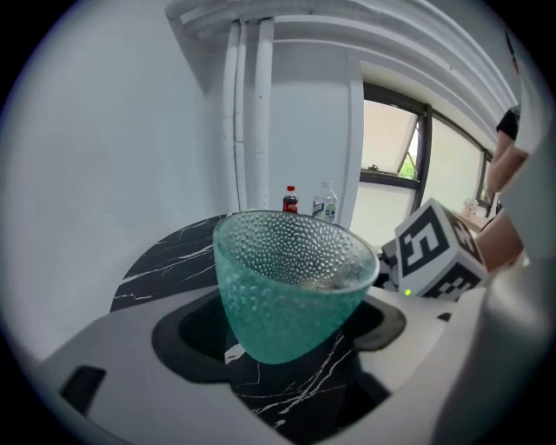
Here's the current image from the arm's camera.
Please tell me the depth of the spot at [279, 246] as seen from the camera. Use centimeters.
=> 10 cm
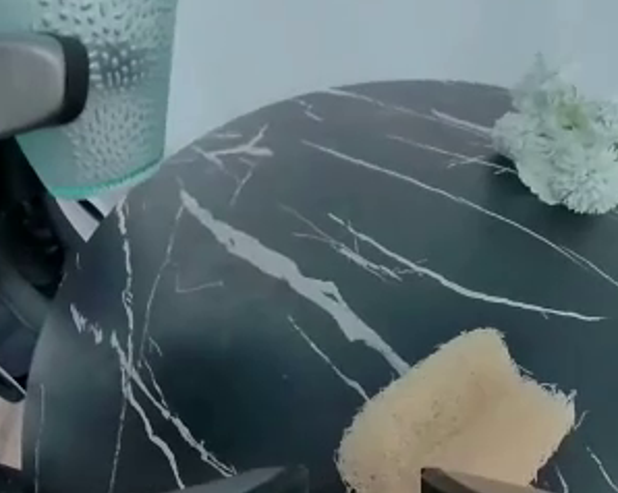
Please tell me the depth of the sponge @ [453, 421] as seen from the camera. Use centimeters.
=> 10 cm
